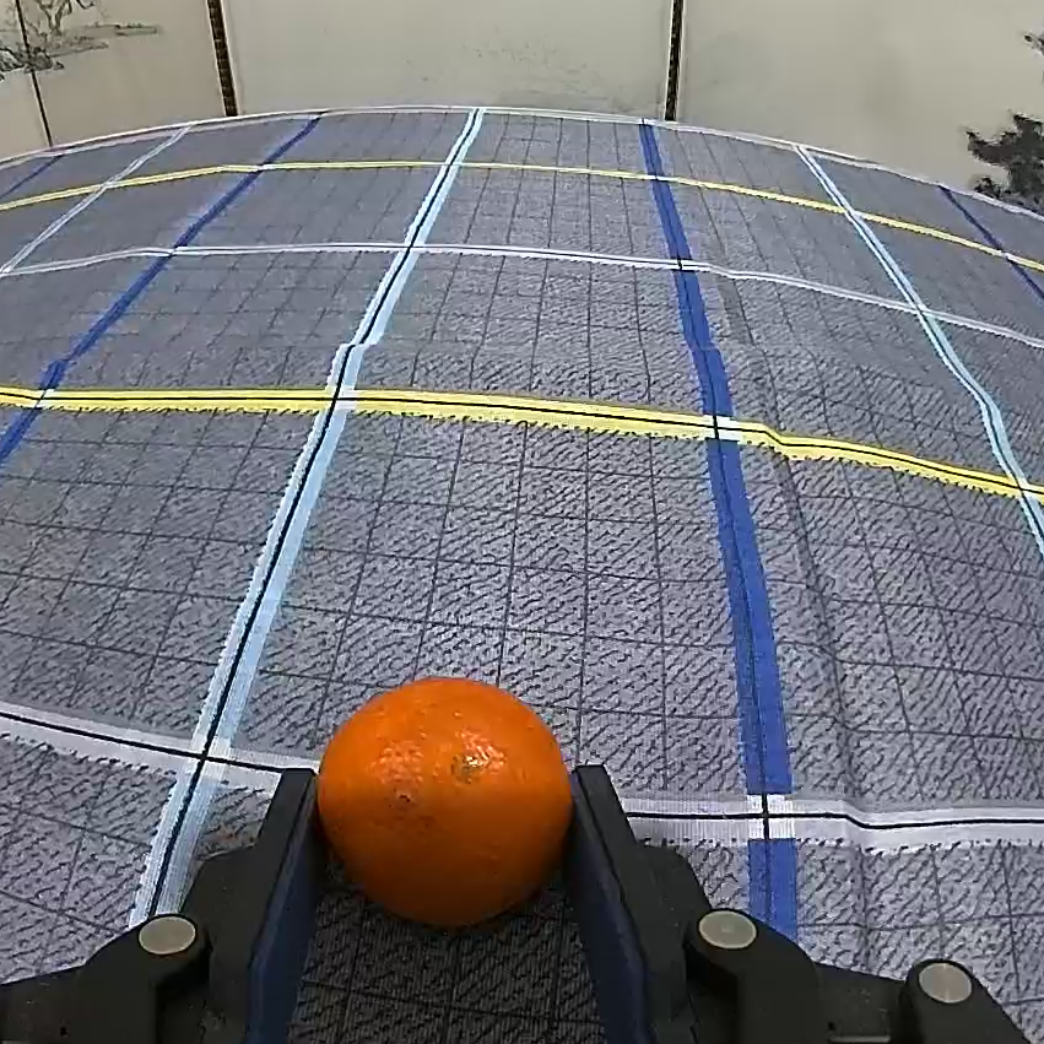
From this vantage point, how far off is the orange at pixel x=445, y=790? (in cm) 9.9
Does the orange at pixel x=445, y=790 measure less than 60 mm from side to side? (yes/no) yes
